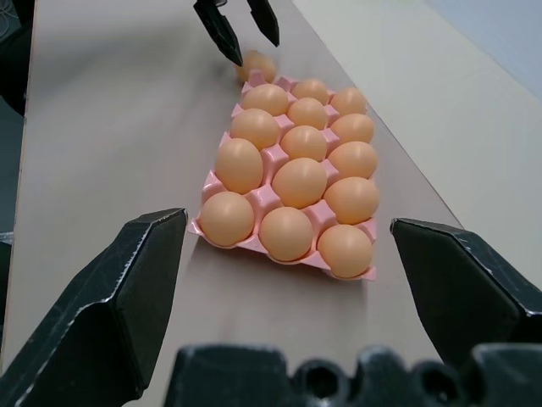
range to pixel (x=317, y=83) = 0.356 m
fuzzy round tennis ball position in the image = no fuzzy round tennis ball visible
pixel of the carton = (x=255, y=241)
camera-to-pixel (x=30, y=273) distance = 0.214 m
